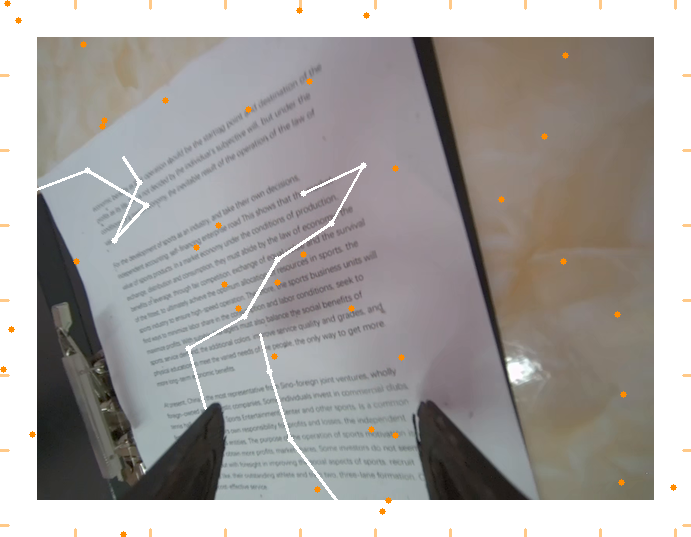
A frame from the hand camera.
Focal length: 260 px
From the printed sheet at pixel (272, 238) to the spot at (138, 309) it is 3.8 inches.
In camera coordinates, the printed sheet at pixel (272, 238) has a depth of 4.4 inches.
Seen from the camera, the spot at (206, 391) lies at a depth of 5.2 inches.
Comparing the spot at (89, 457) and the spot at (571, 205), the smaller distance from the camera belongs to the spot at (571, 205).
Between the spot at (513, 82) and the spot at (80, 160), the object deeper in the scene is the spot at (80, 160).
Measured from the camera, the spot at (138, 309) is 5.4 inches away.
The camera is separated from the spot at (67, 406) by 6.7 inches.
